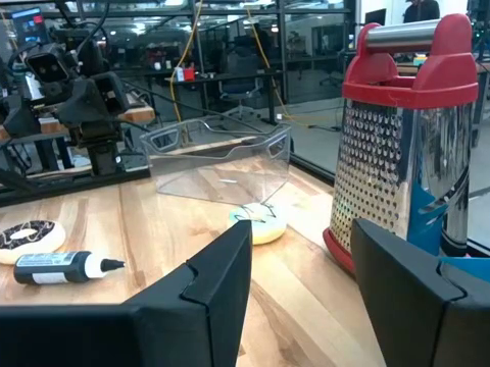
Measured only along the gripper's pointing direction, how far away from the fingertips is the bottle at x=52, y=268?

21.6 centimetres.

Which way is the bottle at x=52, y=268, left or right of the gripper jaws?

Left.

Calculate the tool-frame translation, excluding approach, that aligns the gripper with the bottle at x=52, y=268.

26.5 centimetres to the left, then 16.4 centimetres down.

